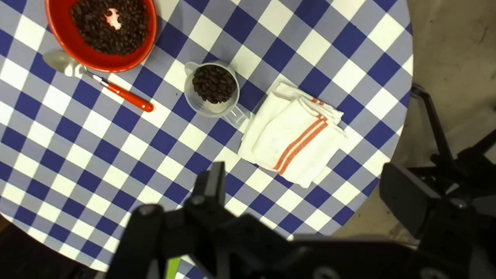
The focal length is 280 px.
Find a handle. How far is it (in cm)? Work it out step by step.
Pixel: (128, 96)
Edges: (106, 84), (152, 109)
Size in pixels = √((152 − 106)² + (109 − 84)²) = 52 px
Real size ≈ 8.9 cm
Distance = focal length × real size / size in pixels = 280 × 8.9 / 52 = 47.9 cm
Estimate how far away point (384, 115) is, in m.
0.522
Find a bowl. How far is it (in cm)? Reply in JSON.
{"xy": [105, 63], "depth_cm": 45.3}
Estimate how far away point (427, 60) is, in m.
1.228
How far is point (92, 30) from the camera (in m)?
0.458
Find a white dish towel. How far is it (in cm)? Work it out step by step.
Pixel: (293, 138)
Edges: (255, 115), (332, 155)
Size in pixels = √((332 − 255)² + (155 − 115)²) = 87 px
Real size ≈ 16.9 cm
Distance = focal length × real size / size in pixels = 280 × 16.9 / 87 = 54.4 cm
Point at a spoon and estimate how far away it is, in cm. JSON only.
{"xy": [57, 58], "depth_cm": 48.4}
